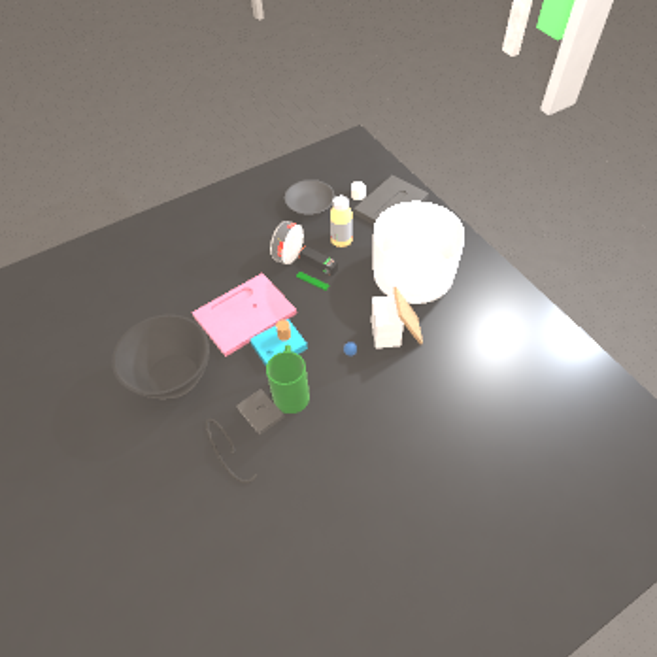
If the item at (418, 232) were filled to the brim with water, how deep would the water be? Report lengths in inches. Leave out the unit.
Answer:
4.4
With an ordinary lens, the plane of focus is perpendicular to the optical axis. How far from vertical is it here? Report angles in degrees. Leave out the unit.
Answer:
54
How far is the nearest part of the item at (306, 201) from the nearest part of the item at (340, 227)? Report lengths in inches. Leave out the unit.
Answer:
2.0
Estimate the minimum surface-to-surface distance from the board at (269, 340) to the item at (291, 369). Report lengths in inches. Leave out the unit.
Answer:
1.0
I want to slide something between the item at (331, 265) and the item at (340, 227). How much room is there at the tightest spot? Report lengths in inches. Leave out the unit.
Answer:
2.2
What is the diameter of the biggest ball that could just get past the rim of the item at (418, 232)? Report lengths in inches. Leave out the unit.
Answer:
6.7
